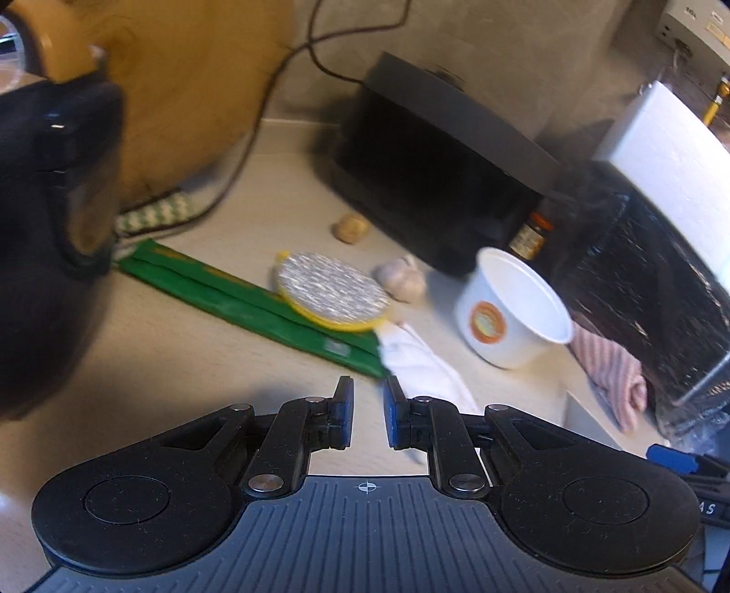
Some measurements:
Q1. From where this photo was taken, how far away is the point at (444, 137)? Tell me briefly.
A1. The camera sees the point at (444, 137) at a depth of 14.5 inches.

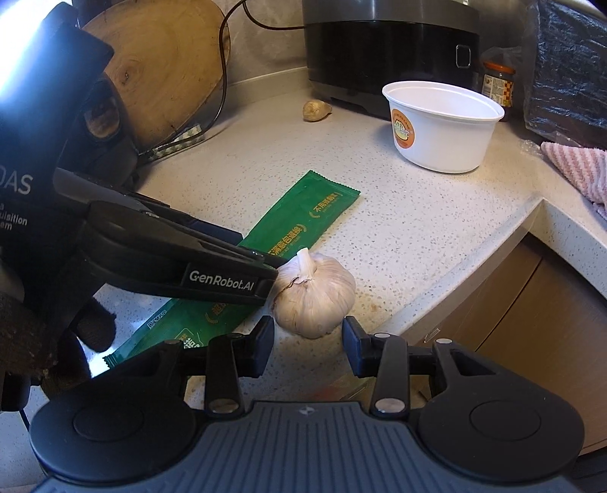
Q2. From where this photo was taken, how far away is the point at (398, 151)? Tell me briefly.
A2. The camera sees the point at (398, 151) at a depth of 12.8 inches.

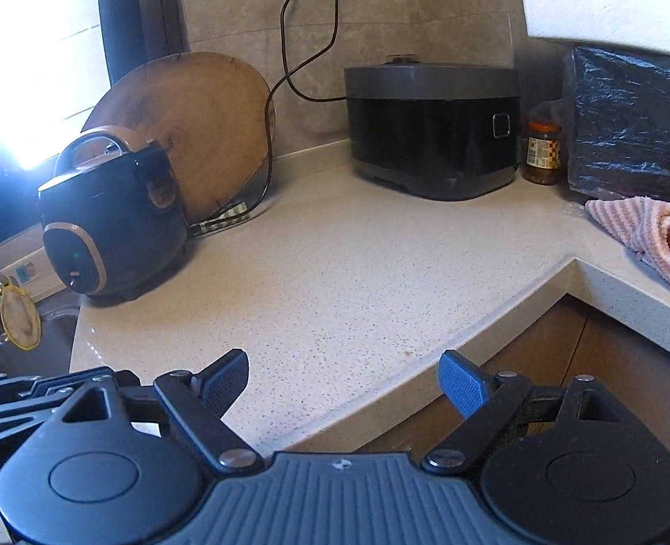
Q3. From where this photo was taken, how far away is the point at (284, 143)? Tell me briefly.
A3. The camera sees the point at (284, 143) at a depth of 28.8 inches.

